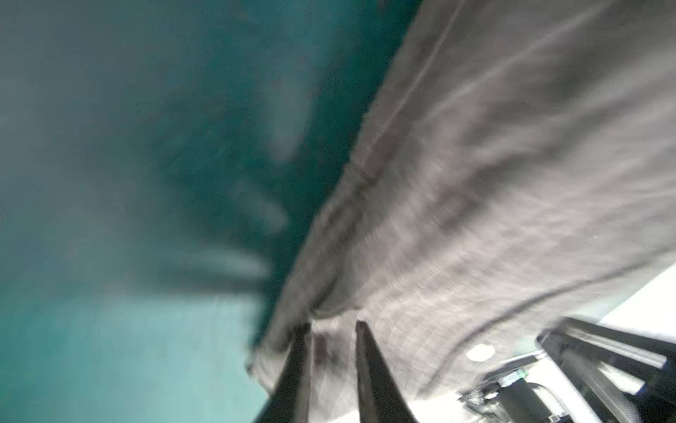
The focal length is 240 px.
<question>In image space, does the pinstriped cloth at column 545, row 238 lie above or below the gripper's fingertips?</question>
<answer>In the photo, the pinstriped cloth at column 545, row 238 is above the gripper's fingertips.</answer>
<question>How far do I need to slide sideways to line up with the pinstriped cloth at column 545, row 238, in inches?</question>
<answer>It comes to 3.2 in right.</answer>
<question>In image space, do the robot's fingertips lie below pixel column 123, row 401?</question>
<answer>No.</answer>
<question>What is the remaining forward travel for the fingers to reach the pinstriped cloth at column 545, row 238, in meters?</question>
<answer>0.012 m forward.</answer>
